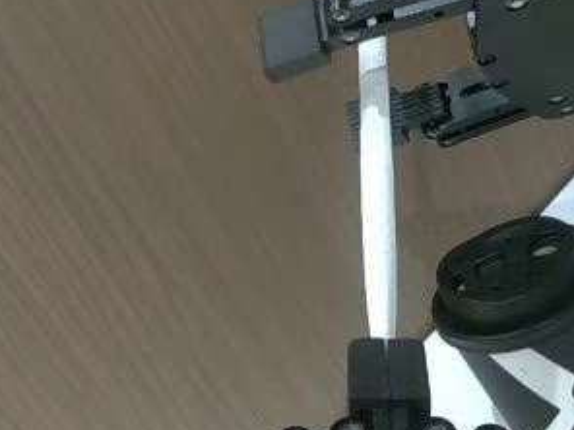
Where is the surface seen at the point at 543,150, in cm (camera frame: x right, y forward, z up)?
(21.4, 61.8, 5.4)

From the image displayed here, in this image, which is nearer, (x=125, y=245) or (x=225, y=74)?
(x=125, y=245)

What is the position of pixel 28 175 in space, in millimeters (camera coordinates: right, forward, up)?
(-126, 386, 20)

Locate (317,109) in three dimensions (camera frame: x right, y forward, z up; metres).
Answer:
(0.020, 0.484, 0.067)

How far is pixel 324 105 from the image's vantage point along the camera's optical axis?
19.18 inches

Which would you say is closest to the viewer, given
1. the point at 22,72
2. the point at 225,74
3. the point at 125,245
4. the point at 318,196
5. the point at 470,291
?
the point at 470,291

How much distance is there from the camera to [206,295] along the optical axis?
44.4cm

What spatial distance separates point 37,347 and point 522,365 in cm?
23.5

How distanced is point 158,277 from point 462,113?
0.754 ft

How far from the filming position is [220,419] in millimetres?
451

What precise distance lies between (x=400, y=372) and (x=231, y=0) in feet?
1.08

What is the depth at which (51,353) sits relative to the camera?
0.40 metres

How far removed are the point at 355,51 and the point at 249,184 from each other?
12.0 cm

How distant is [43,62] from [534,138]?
392mm

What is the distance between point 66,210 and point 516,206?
358 mm

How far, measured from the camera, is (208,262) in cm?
44.4

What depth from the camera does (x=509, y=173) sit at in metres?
0.59

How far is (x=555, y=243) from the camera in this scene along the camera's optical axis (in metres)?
0.36

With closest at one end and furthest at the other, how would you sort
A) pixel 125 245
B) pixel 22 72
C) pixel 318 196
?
pixel 22 72 < pixel 125 245 < pixel 318 196

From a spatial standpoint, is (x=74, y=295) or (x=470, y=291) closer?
(x=470, y=291)

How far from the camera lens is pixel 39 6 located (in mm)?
386

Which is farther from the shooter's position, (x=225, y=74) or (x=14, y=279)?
(x=225, y=74)

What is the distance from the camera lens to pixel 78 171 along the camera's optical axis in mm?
399
